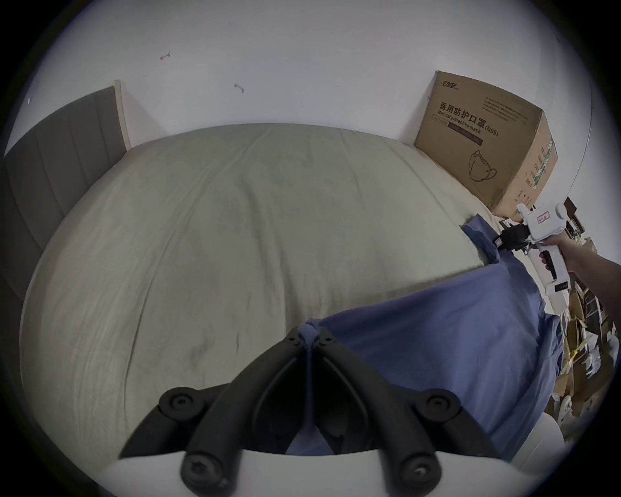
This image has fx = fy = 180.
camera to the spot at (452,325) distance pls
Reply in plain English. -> Measured from the camera, the spot at (452,325) is 6.9 inches away.
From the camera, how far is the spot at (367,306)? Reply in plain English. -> From the viewpoint of this photo, the spot at (367,306) is 7.0 inches away.
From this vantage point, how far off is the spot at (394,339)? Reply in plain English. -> From the lens, the spot at (394,339) is about 6.4 inches away.
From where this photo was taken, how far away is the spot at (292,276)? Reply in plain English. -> Relative to the camera, the spot at (292,276) sits at a depth of 7.5 inches.
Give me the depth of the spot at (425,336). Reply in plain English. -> The z-distance from the camera to the spot at (425,336) is 6.6 inches.
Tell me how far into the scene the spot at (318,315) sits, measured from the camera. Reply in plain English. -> Looking through the camera, the spot at (318,315) is about 6.5 inches away.
